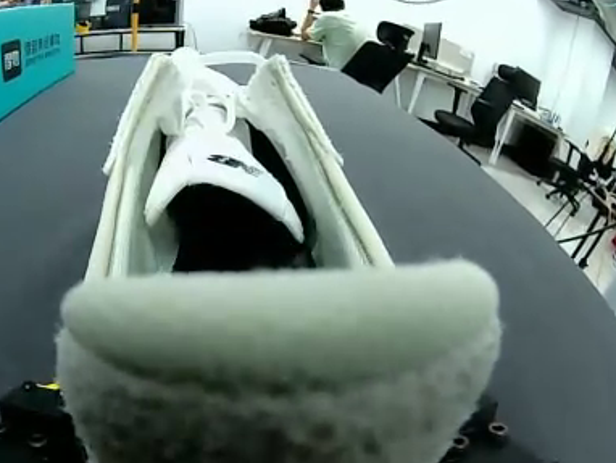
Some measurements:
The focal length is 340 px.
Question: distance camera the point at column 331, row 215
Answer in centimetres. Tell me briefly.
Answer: Looking through the camera, the point at column 331, row 215 is about 9.8 centimetres away.

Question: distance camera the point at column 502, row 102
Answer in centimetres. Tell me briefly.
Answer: Looking through the camera, the point at column 502, row 102 is about 252.2 centimetres away.

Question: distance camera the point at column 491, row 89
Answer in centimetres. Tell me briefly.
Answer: Looking through the camera, the point at column 491, row 89 is about 265.0 centimetres away.

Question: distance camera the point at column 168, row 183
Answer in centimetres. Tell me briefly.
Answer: Looking through the camera, the point at column 168, row 183 is about 9.4 centimetres away.

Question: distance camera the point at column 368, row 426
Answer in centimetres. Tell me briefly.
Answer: Looking through the camera, the point at column 368, row 426 is about 4.3 centimetres away.

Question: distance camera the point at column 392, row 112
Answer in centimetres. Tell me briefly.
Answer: Looking through the camera, the point at column 392, row 112 is about 61.7 centimetres away.

